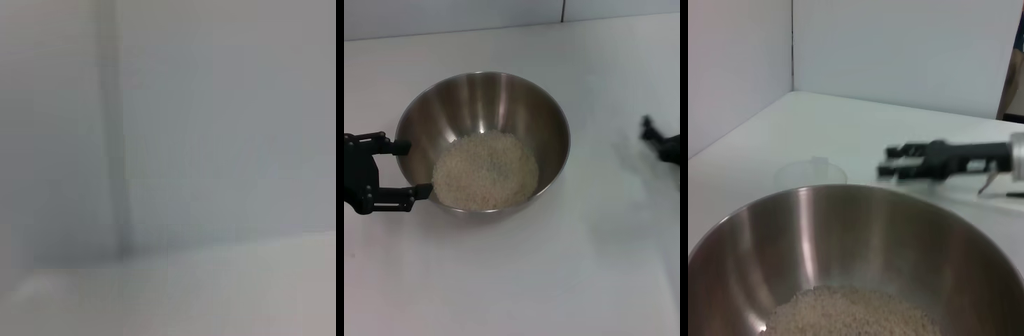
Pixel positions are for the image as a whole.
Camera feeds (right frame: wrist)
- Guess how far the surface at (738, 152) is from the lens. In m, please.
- around 0.613 meters
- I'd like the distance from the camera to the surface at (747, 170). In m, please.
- around 0.570 meters
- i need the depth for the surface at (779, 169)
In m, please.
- around 0.577 meters
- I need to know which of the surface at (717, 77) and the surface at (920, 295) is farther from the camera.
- the surface at (717, 77)
